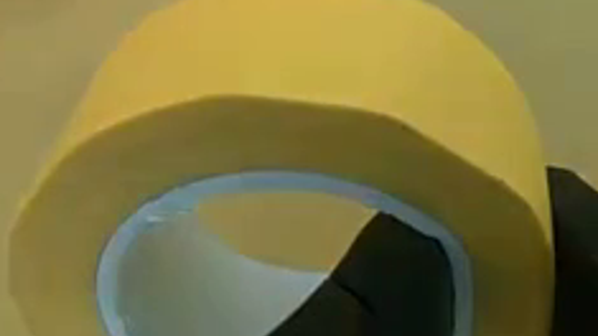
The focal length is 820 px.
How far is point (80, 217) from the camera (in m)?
0.086
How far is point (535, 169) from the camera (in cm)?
9.1
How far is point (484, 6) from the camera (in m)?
0.160
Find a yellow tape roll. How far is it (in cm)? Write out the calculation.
Position in the image: (304, 82)
Edge pixels: (58, 151), (548, 230)
Apparent size = √((548 − 58)² + (230 − 151)²) = 496 px
Actual size ≈ 5.0 cm
Distance from the camera = focal length × actual size / apparent size = 820 × 5.0 / 496 = 8.3 cm
